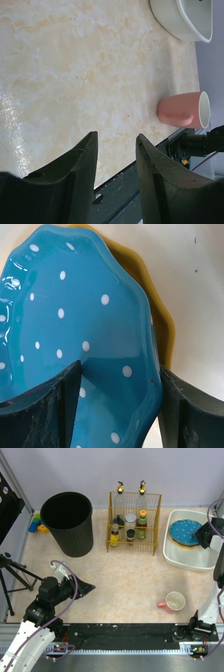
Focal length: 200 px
Prompt: How far back from the lens is the blue plate located at (64, 317)?
1. 120 centimetres
2. 60 centimetres
3. 15 centimetres
4. 30 centimetres
Response: 3.

Prompt: Tell me the sideways offset of the blue plate located at (64, 317) relative to the end effector.
1. right: 4 centimetres
2. left: 4 centimetres
Response: 2.

